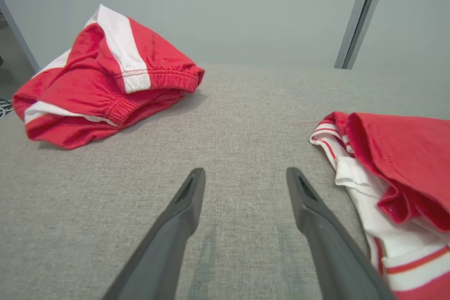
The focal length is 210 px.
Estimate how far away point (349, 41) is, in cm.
59.9
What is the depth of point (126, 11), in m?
0.532
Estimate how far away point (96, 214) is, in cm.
14.1
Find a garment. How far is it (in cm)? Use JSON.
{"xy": [123, 75], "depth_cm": 18.2}
